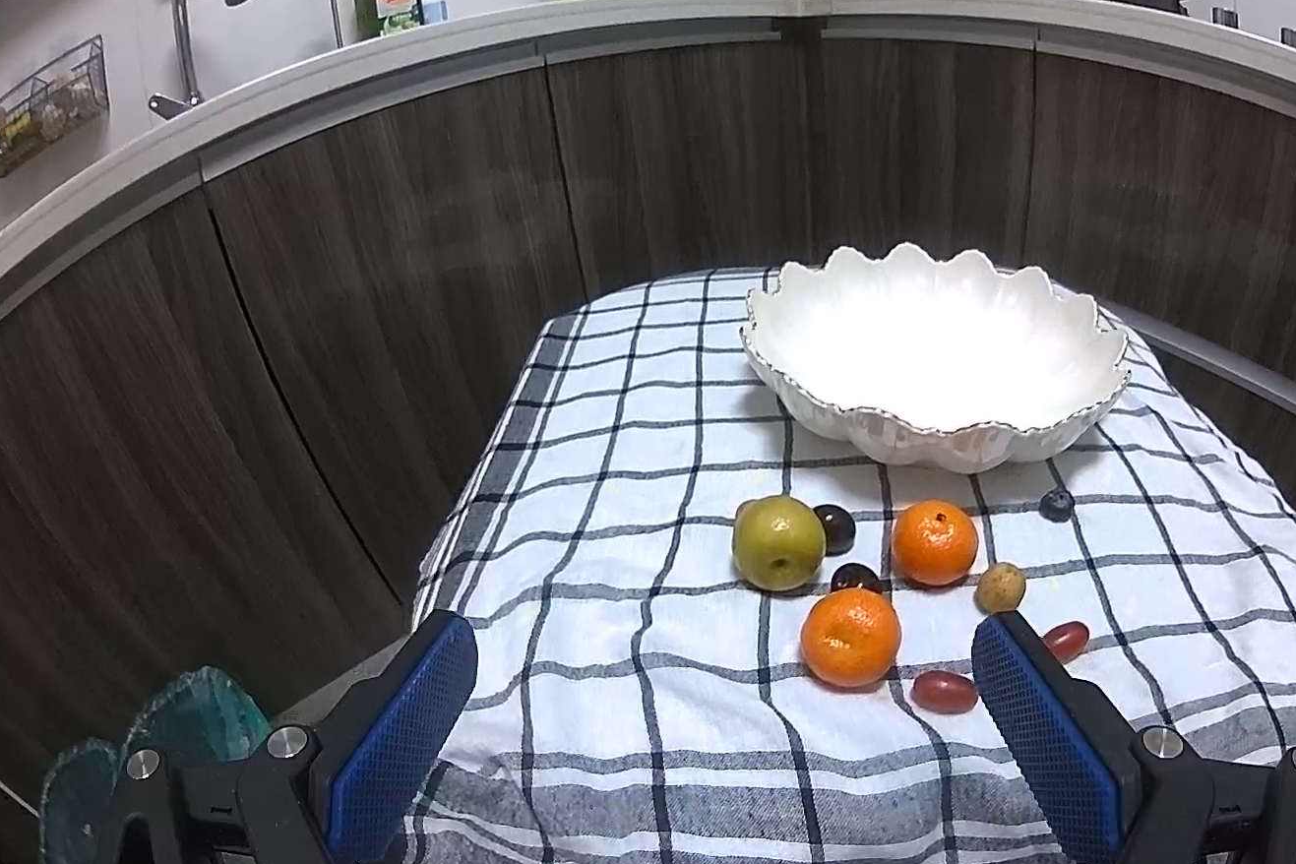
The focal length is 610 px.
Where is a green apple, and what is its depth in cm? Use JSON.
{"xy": [778, 542], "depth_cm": 28.8}
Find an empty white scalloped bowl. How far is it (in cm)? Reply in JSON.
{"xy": [934, 365], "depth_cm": 47.1}
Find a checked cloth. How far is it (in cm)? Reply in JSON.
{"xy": [634, 463], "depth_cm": 40.2}
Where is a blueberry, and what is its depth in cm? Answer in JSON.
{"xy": [1057, 505], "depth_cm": 32.1}
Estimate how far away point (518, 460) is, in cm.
41.2
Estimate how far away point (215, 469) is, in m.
0.480
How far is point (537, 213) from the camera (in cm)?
65.1
